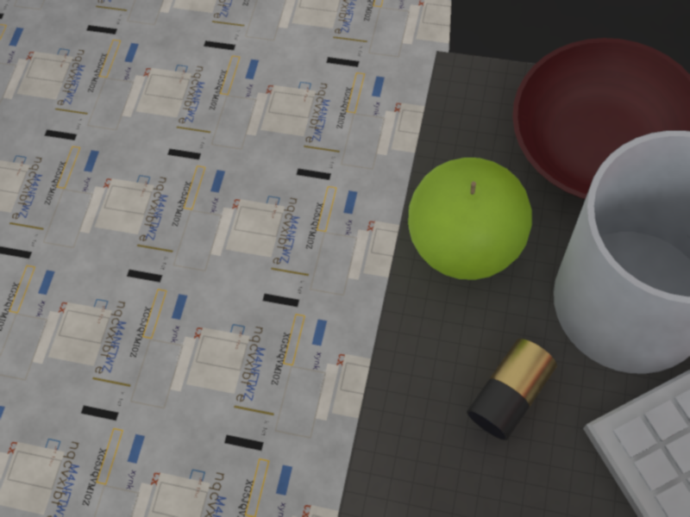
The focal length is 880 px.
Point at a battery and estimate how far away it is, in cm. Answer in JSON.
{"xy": [511, 389], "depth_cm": 46.5}
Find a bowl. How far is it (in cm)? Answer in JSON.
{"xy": [596, 106], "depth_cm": 55.4}
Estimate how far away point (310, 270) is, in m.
1.539
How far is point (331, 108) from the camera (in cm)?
166.8
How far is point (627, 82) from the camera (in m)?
0.553
